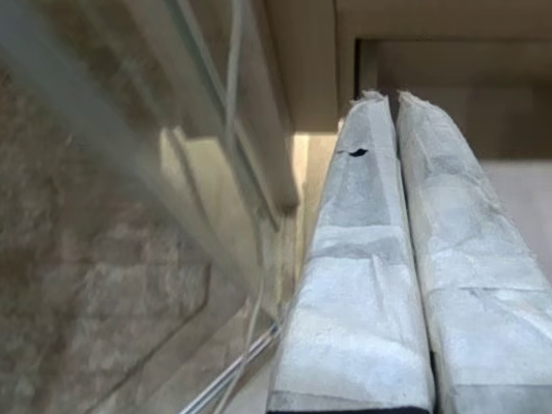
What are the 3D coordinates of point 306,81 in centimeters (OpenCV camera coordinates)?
(2.8, -12.4, 64.9)

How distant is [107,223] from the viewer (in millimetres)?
930

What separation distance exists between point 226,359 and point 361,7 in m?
0.505

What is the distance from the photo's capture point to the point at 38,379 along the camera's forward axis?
874 millimetres

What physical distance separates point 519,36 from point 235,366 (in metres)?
0.520

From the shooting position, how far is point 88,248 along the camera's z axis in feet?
3.019

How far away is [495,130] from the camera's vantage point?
682 millimetres

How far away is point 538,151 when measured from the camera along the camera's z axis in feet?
2.202

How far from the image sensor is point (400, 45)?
0.607 m

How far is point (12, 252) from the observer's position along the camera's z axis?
0.926 m

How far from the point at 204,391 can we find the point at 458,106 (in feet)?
1.504

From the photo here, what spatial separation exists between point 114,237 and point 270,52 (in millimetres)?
465

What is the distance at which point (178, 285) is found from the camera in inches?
35.42

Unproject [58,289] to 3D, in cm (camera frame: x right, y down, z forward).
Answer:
(-28.3, 10.5, 90.6)

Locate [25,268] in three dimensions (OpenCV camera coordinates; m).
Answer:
(-0.330, 0.079, 0.918)

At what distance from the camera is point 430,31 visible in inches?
21.69
